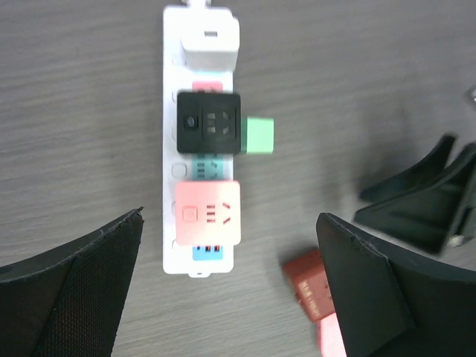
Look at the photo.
Question: If I put my fingers on the left side of the green cube at column 258, row 136, from the camera's view, are they between the green cube at column 258, row 136 and the socket?
Answer: yes

Question: Counting the socket and the green cube at column 258, row 136, how many lie further left in the image than the green cube at column 258, row 136: one or none?
Answer: one

Question: Reading the picture downward from its upper edge, which comes last, the socket or the green cube at column 258, row 136?
Answer: the socket

